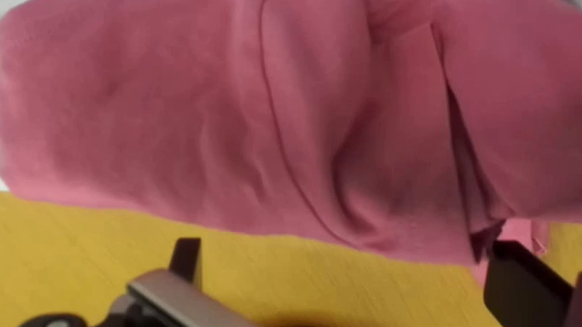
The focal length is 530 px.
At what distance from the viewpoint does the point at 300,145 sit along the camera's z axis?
0.515 feet

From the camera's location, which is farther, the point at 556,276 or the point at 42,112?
the point at 42,112

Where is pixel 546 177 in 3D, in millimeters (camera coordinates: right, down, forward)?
(63, 4, 139)

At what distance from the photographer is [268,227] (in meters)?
0.16

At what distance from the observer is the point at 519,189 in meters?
0.14

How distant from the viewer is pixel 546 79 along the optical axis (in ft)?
0.44

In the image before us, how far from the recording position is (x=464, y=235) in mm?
152

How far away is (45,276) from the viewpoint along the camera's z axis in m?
0.46

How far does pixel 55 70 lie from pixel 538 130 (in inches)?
5.86

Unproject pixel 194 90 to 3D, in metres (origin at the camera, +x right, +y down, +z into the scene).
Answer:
(-0.032, -0.024, 0.176)

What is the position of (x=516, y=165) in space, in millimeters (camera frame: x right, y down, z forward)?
(57, 1, 141)

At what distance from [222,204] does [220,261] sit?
0.841 ft

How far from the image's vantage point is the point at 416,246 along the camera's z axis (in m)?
0.16

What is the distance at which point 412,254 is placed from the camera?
159 millimetres

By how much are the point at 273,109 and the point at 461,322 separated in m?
0.29

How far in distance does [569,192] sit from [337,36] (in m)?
0.08

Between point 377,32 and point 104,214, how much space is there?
292 mm

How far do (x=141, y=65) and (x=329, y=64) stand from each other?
6.4cm

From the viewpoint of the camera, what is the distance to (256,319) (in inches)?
17.14
